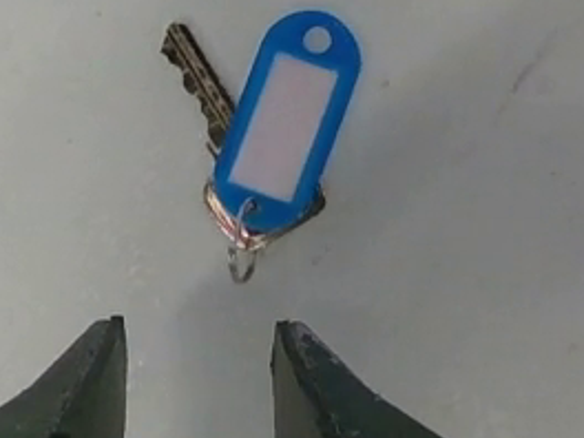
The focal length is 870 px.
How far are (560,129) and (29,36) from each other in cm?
11.7

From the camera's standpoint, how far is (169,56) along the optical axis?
0.190m

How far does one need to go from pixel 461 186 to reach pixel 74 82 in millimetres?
88

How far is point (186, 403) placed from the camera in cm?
18.8

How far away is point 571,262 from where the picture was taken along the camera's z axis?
185 millimetres

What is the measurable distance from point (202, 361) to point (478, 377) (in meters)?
0.059

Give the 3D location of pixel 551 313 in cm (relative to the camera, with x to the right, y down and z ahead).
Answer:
(5.3, 2.0, 18.5)

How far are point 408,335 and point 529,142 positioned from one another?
0.048 meters

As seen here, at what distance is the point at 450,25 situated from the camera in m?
0.188

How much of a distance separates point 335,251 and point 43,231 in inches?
2.57

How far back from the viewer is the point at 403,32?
0.189 m

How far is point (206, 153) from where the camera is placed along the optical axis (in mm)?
190

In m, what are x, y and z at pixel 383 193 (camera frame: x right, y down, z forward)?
(0.019, -0.005, 0.188)

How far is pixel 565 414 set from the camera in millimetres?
184

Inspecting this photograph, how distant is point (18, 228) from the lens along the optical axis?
19.1cm

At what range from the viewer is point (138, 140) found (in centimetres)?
19.1

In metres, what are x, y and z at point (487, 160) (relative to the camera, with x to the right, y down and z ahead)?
(0.041, -0.012, 0.187)

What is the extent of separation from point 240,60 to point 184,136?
0.020 m
